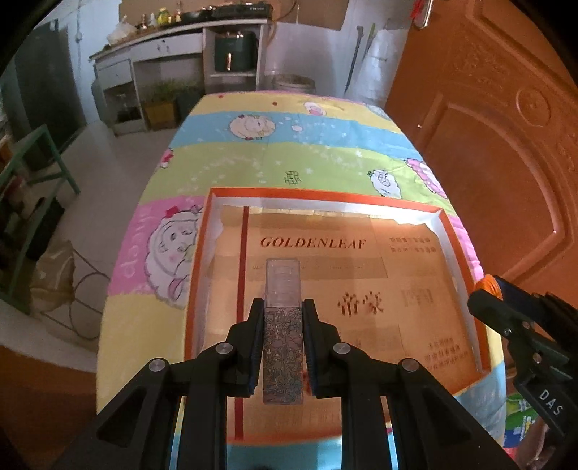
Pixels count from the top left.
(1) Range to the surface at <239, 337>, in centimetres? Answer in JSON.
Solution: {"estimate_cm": 8.8}
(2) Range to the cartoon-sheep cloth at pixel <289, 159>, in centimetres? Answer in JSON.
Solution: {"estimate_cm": 31.0}
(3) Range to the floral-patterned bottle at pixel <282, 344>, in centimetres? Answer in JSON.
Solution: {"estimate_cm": 10.2}
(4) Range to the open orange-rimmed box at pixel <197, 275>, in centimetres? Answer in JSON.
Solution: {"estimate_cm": 17.9}
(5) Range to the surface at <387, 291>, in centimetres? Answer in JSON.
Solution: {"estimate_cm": 20.9}
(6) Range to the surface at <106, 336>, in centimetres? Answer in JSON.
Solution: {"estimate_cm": 15.4}
